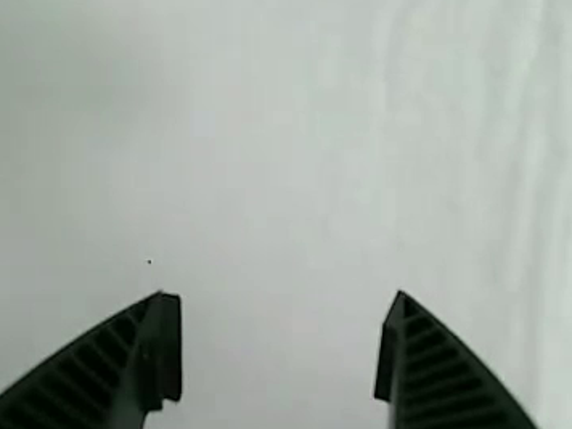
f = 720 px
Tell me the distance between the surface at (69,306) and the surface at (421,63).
Approximately 13.1 centimeters.
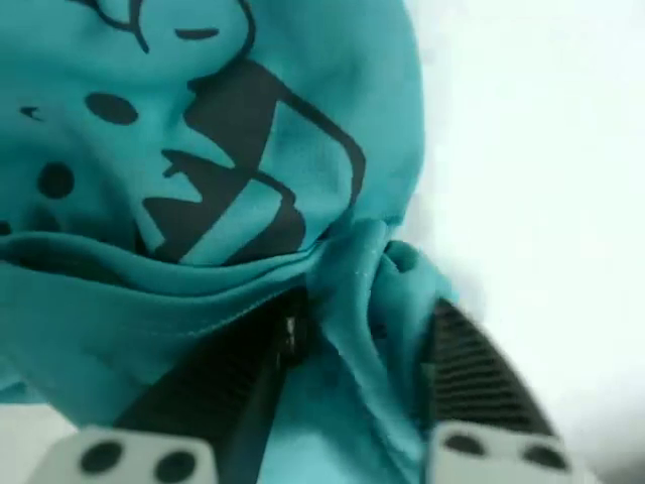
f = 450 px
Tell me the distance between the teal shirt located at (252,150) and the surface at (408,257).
Approximately 5.1 centimeters.
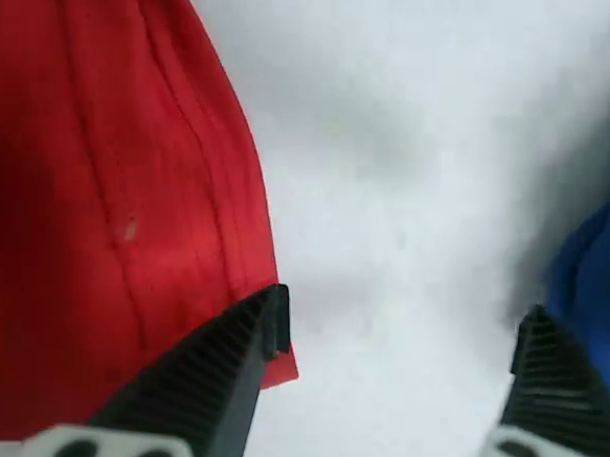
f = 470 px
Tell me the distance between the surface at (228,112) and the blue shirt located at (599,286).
Approximately 12.0 centimeters.
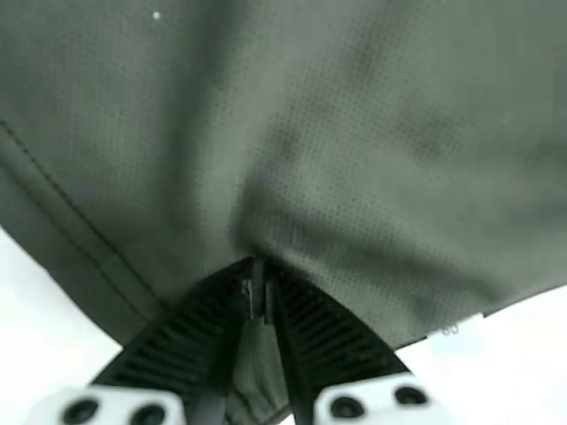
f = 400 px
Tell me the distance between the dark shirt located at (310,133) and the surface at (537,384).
Approximately 12.5 centimeters.
